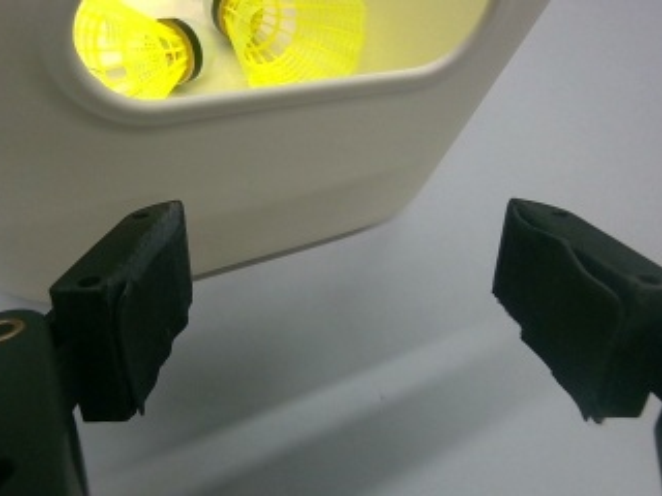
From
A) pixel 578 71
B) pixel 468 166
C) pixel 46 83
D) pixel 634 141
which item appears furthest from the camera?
pixel 578 71

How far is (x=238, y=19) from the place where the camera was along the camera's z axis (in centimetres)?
20.7

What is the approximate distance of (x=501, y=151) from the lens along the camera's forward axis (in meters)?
0.245

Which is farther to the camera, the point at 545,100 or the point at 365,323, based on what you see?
the point at 545,100

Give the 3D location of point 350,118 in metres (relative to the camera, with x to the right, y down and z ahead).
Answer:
(0.005, -0.033, 0.113)

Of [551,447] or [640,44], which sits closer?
[551,447]

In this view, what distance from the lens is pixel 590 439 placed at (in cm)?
16.2

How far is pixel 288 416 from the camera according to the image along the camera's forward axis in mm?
143

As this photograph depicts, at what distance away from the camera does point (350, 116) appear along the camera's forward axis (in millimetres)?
113

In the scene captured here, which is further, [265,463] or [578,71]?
[578,71]

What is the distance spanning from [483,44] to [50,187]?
107 millimetres

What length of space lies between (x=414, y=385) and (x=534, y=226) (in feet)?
0.274

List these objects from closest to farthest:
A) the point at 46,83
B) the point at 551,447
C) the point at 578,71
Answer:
the point at 46,83 < the point at 551,447 < the point at 578,71

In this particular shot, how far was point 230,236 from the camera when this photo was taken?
5.72 inches

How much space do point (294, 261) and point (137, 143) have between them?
91mm

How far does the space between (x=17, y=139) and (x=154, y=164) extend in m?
0.026

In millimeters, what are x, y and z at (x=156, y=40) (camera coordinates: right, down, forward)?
(-73, -87, 183)

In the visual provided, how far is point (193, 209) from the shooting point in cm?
12.2

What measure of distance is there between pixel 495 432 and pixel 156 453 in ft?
0.363

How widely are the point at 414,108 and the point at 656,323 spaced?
0.250 feet

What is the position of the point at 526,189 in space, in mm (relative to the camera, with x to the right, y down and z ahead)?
(99, -30, 232)

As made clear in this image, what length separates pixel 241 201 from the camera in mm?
128

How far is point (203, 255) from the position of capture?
15.0cm
